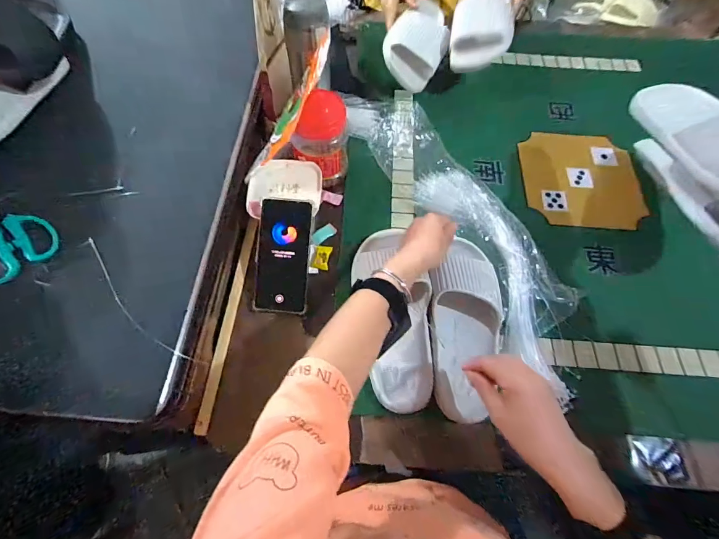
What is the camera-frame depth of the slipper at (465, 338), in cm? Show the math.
Edge pixels: (465, 239), (465, 423)
True size across the line of sight ≈ 25.6 cm
Size in pixels = 423 - 239 = 184 px
Focal length ≈ 360 px
Depth = focal length · true size / size in pixels = 360 · 25.6 / 184 = 50.1 cm
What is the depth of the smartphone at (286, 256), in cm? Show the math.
Edge pixels: (287, 200), (278, 312)
True size across the line of sight ≈ 16.4 cm
Size in pixels = √((287 - 278)² + (312 - 200)²) = 112 px
Depth = focal length · true size / size in pixels = 360 · 16.4 / 112 = 52.7 cm
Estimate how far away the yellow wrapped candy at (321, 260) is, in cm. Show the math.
Edge pixels: (326, 245), (320, 270)
True size across the line of sight ≈ 4.1 cm
Size in pixels = √((326 - 320)² + (270 - 245)²) = 26 px
Depth = focal length · true size / size in pixels = 360 · 4.1 / 26 = 56.8 cm
